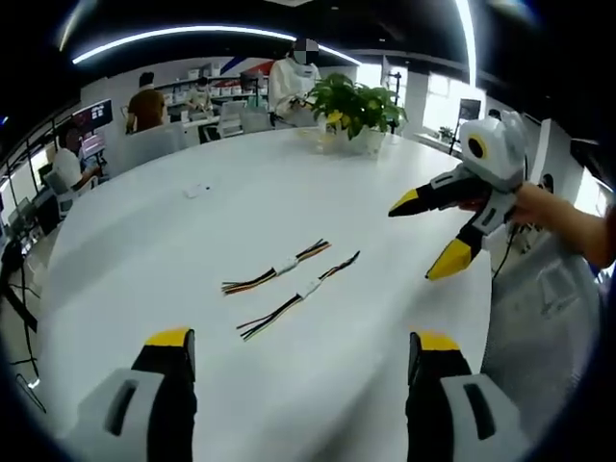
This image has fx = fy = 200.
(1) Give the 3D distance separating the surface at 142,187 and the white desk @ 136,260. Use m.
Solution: Just about 0.368m.
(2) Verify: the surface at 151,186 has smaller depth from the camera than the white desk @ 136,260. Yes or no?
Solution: No
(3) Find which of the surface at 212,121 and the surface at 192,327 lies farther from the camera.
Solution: Probably the surface at 212,121.
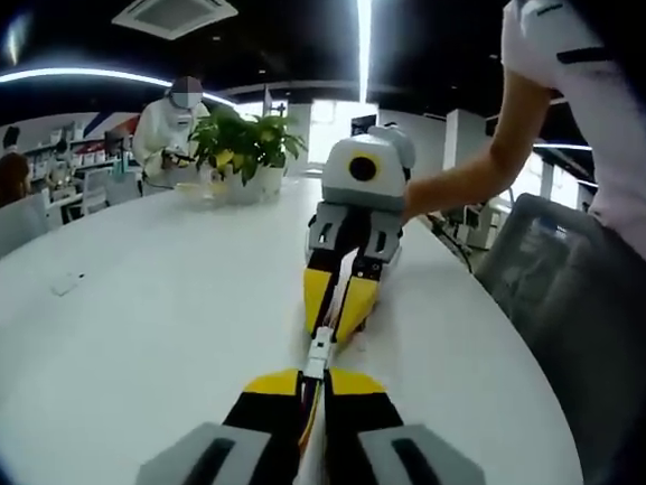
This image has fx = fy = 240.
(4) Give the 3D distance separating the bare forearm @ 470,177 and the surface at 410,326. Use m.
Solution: Just about 0.258m.
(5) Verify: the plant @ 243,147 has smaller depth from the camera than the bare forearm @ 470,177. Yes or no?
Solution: No
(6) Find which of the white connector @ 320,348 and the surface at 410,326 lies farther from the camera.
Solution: Probably the surface at 410,326.
